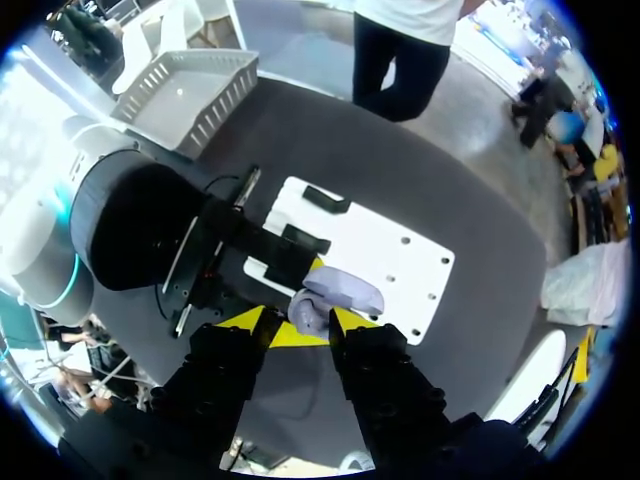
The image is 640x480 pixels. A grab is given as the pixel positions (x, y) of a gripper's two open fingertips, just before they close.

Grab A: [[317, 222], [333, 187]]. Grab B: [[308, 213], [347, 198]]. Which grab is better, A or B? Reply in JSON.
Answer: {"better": "A", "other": "slips"}

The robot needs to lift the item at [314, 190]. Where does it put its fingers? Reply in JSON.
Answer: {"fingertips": [[319, 216], [330, 192]]}

